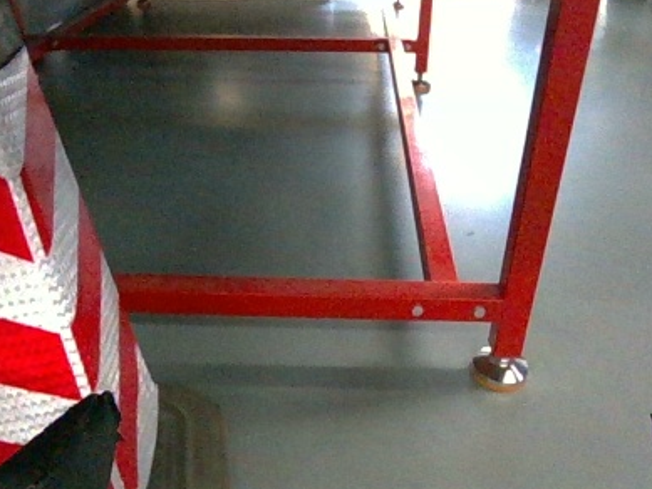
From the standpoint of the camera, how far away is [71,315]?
54.3cm

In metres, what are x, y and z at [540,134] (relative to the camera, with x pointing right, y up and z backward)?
(0.237, 0.121, -0.748)

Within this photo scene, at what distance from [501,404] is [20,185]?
2.211ft

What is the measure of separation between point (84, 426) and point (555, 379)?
3.114 ft

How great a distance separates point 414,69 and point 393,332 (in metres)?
1.385

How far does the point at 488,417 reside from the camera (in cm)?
88.8

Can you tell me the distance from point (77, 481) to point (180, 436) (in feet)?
2.469

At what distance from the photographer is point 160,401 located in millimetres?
842

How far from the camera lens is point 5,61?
0.491 metres

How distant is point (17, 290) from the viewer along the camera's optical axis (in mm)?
516

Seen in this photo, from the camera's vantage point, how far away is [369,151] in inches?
66.16

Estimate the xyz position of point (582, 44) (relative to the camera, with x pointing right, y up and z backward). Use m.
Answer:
(0.262, 0.205, -0.693)

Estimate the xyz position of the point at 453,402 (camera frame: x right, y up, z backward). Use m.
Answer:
(0.172, -0.215, -0.909)

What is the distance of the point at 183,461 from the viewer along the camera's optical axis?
772mm

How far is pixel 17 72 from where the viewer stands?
511 mm

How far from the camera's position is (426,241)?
1003mm

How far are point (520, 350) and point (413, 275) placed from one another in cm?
29.2
